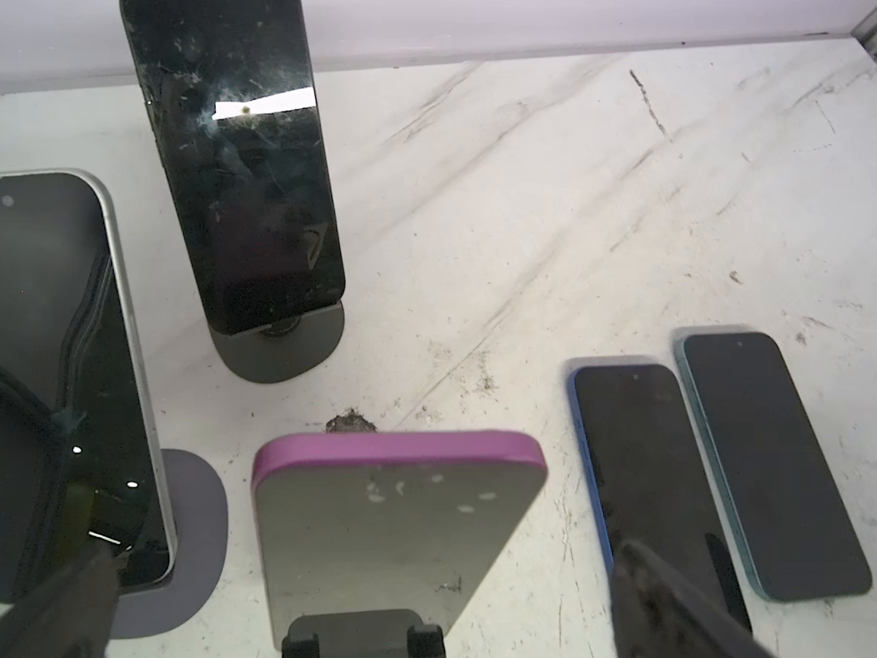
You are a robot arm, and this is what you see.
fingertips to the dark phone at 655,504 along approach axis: 0.14 meters
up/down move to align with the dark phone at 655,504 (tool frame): 0.14 meters down
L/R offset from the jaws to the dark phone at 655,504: 0.17 meters right
